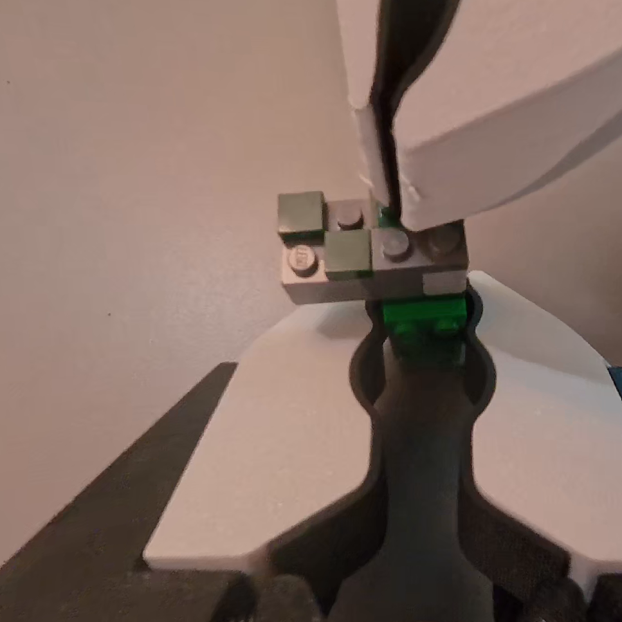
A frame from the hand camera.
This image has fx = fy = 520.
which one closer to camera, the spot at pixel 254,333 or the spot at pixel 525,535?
the spot at pixel 525,535
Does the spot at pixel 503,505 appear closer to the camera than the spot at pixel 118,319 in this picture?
yes
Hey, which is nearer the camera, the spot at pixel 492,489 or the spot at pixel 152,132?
the spot at pixel 492,489
